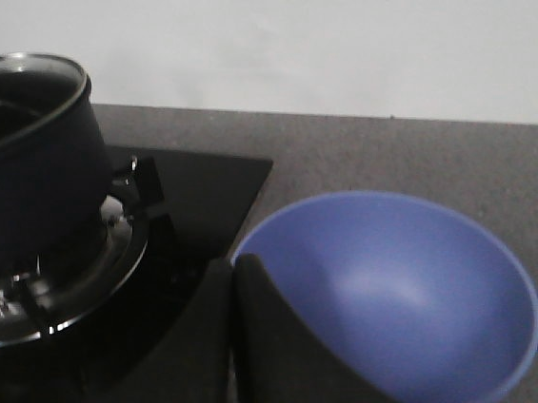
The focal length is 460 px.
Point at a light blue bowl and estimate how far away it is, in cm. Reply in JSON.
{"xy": [406, 288], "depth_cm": 29.3}
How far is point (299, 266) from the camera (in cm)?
30.9
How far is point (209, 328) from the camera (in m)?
0.080
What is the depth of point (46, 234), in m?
0.300
